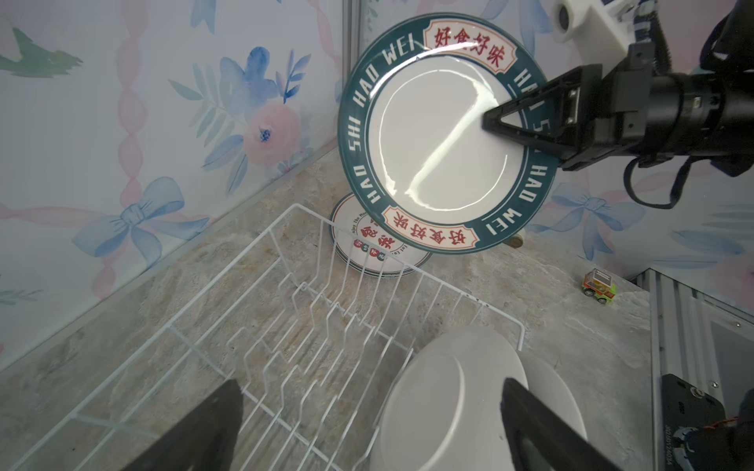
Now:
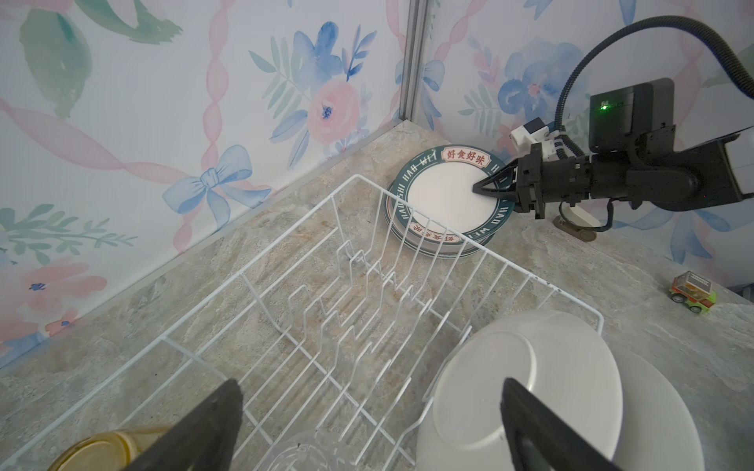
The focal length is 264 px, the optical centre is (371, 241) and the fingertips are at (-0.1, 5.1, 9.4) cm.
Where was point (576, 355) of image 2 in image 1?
[496, 372]
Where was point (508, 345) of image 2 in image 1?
[441, 365]
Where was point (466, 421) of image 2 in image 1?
[409, 446]
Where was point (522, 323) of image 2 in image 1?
[454, 342]
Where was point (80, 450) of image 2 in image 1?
out of view
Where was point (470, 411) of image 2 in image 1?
[413, 435]
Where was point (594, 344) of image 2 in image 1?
[508, 356]
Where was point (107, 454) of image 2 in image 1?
out of view
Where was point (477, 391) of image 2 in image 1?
[419, 414]
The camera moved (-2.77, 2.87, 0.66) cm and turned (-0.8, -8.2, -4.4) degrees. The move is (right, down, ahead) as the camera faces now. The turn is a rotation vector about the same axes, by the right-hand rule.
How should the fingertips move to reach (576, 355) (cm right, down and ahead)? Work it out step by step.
In image 1: (496, 372)
Lens distortion: small
With the camera's turn undone = (496, 372) rotated by (0.8, 8.2, 4.4) degrees = (533, 389)
Parallax in x = 533 - 576 = -43 px
Pixels from centre = 533 - 371 = 162 px
Depth = (focal length * move right - pixels from centre * move ahead) / parallax = (264 * (-2.77) - 162 * 0.66) / (-43) = (-731.28 - 106.92) / (-43) = -838.2 / (-43) = 19.5 cm
Right of the camera ≈ 15.2 cm
Down from the camera ≈ 7.9 cm
Offset = (right, down, depth) - fingertips = (15.2, 7.9, 19.5) - (-0.1, 5.1, 9.4) = (15.3, 2.8, 10.1) cm
Between the fingers? no
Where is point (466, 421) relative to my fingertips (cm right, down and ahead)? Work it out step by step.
In image 1: (409, 446)
Lens distortion: small
With the camera's turn undone = (409, 446) rotated by (0.8, 8.2, 4.4) degrees = (432, 449)
Parallax in x = 432 - 466 = -34 px
Pixels from centre = 432 - 371 = 61 px
Depth = (focal length * move right - pixels from centre * move ahead) / parallax = (264 * (-2.77) - 61 * 0.66) / (-34) = (-731.28 - 40.26) / (-34) = -771.54 / (-34) = 22.7 cm
Right of the camera ≈ 8.2 cm
Down from the camera ≈ 14.5 cm
Offset = (right, down, depth) - fingertips = (8.2, 14.5, 22.7) - (-0.1, 5.1, 9.4) = (8.3, 9.4, 13.3) cm
Between the fingers? no
